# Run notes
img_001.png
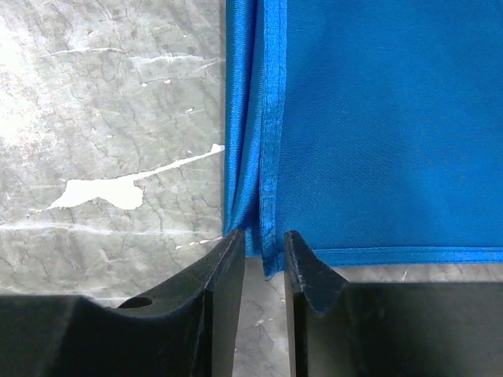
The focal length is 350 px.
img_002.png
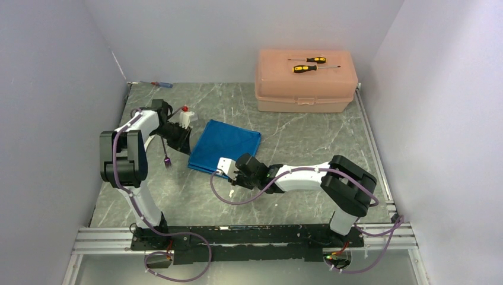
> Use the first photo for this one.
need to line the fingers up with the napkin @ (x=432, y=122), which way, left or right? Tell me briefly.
I'm going with right.
